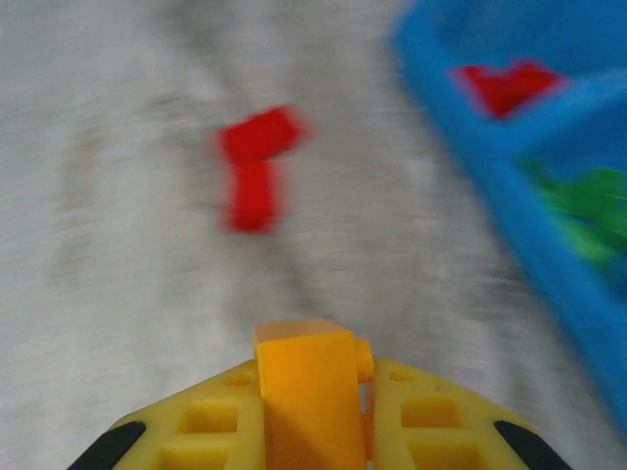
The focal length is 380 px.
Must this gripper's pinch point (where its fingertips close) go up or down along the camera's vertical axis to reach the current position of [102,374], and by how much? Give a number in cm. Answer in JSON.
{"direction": "down", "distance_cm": 4.1}

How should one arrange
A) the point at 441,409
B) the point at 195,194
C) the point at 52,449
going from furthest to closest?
the point at 195,194 > the point at 52,449 > the point at 441,409

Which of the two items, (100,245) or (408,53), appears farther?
(408,53)

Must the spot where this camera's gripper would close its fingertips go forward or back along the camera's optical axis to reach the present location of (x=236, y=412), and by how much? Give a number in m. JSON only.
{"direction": "back", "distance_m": 0.027}

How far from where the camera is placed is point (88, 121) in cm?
26.7

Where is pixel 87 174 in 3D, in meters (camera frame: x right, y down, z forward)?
(-0.150, -0.040, 0.251)

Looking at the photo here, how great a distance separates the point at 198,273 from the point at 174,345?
0.046 metres

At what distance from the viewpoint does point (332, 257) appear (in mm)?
280

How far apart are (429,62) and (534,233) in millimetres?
164

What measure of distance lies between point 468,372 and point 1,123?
1.183ft

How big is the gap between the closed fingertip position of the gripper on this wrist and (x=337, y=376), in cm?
1.2

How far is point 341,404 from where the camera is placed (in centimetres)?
8.2

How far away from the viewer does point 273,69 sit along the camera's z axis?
0.340 m

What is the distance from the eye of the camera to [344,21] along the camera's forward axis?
39.9 cm

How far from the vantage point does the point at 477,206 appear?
344 millimetres

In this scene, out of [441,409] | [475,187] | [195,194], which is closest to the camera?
[441,409]

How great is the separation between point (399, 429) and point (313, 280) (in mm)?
202

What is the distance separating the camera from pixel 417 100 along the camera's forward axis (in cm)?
35.3

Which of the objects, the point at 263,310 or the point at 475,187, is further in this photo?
the point at 475,187

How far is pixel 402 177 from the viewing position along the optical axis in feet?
1.087

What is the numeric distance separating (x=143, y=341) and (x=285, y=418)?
17.0cm

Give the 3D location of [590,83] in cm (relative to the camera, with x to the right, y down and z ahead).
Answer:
(19.6, -10.8, 27.0)

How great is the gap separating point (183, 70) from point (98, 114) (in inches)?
3.07

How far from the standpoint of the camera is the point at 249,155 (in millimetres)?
271

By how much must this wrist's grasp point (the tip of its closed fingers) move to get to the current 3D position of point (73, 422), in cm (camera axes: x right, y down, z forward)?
(-12.5, 6.1, 10.2)

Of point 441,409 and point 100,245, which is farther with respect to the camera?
point 100,245

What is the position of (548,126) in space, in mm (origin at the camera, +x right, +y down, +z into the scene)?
(167, -78, 272)
